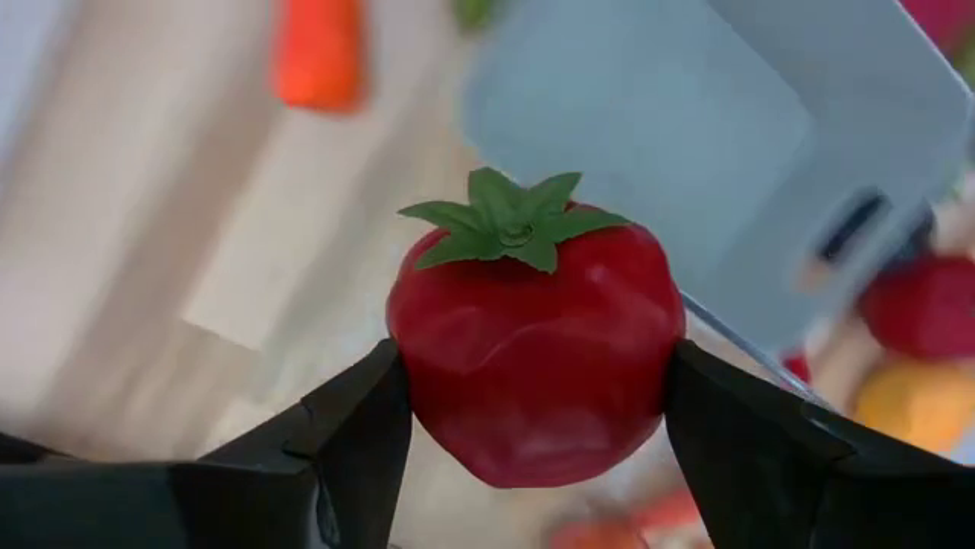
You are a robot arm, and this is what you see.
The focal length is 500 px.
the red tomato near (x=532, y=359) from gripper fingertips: 0.022 meters
